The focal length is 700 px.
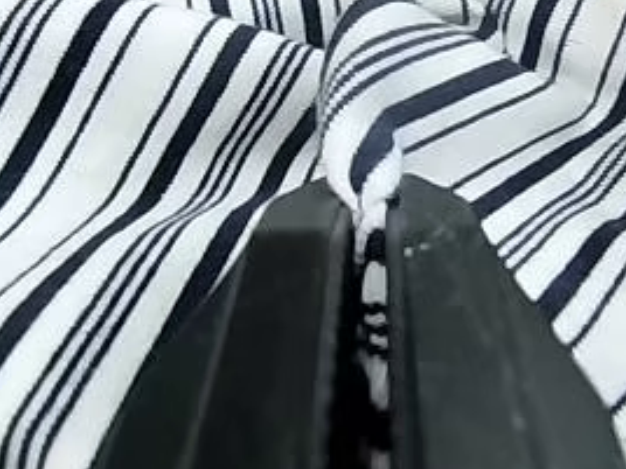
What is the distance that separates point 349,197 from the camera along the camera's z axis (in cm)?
8.9

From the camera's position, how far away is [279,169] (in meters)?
0.112

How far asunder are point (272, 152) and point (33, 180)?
0.116 feet

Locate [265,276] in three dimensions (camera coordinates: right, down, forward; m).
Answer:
(-0.005, 0.004, 0.072)

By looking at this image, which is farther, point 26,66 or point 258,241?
point 26,66

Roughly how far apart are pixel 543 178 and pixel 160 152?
6.1cm

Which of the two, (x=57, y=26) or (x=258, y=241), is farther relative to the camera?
(x=57, y=26)

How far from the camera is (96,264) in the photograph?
0.104 meters

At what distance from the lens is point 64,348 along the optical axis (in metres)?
0.097

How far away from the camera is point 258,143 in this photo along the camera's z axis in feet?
0.370

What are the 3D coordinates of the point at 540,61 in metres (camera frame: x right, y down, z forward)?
(0.041, -0.031, 0.122)

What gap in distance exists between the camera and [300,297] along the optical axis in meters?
0.069

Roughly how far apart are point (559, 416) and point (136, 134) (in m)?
0.078

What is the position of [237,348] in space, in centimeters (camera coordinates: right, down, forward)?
(-0.7, 1.0, 6.5)

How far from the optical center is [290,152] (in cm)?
11.2

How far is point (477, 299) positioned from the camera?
6.8cm

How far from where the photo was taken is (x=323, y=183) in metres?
0.095
